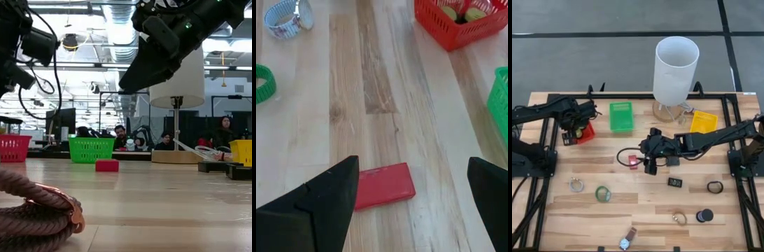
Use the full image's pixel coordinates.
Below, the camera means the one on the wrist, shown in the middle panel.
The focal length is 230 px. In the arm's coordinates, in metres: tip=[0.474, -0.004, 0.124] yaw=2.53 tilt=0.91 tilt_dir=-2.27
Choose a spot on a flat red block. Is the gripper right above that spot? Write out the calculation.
Flat red block: at (381, 188)
Where the gripper would land: (389, 216)
Gap right in the image ≈ -0.010 m
Gap up in the image ≈ 0.023 m
Image right, in the arm's axes = (cos(yaw), sin(yaw)) = (cos(2.53), sin(2.53)) = (-0.819, 0.574)
Image up, in the arm's axes = (-sin(yaw), cos(yaw)) = (-0.574, -0.819)
Move = gap right × image right + gap up × image up = -0.010 × (-0.819, 0.574) + 0.023 × (-0.574, -0.819) = (-0.005, -0.025) m
New position = tip + move = (0.474, -0.004) + (-0.005, -0.025) = (0.469, -0.029) m
Distance to move = √((-0.005)² + (-0.025)²) = 0.025 m
Lined up (within 0.02 m)? 0.025 ≥ 0.02, so no
